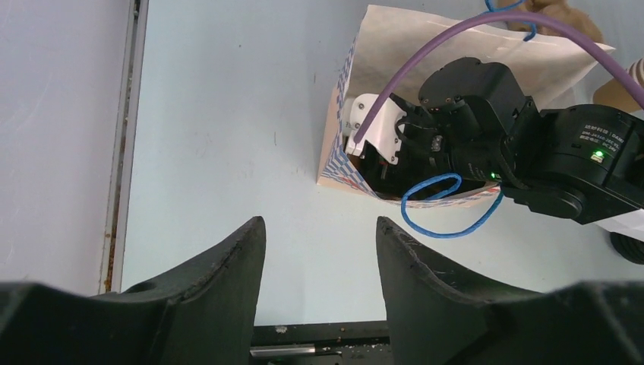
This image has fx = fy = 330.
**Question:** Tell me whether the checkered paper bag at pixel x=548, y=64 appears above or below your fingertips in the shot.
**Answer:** Above.

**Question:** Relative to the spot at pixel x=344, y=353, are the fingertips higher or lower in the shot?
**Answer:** Higher.

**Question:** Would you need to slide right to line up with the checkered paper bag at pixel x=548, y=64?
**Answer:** Yep.

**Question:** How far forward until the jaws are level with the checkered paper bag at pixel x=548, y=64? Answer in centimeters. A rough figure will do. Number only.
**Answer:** 22

